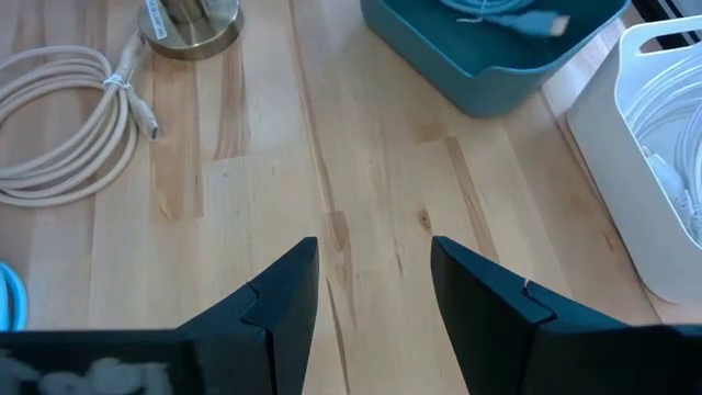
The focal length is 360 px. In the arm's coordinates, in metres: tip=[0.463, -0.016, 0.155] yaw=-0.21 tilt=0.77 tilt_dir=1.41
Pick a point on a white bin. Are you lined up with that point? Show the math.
White bin: at (664, 250)
Spot straight below the gripper: (374, 312)
Error right in the image ≈ 0.198 m
Error up in the image ≈ 0.037 m
Image right, in the arm's axes = (cos(yaw), sin(yaw)) = (cos(-0.21), sin(-0.21)) = (0.978, -0.208)
Image up, in the arm's axes = (-sin(yaw), cos(yaw)) = (0.208, 0.978)
Move = error right * image right + error up * image up = 0.198 * (0.978, -0.208) + 0.037 * (0.208, 0.978) = (0.201, -0.005) m
Target = tip + move = (0.463, -0.016) + (0.201, -0.005) = (0.664, -0.021) m
Distance to move = sqrt(0.201^2 + (-0.005)^2) = 0.201 m
Lined up (within 0.02 m)? 0.201 >= 0.02, so no
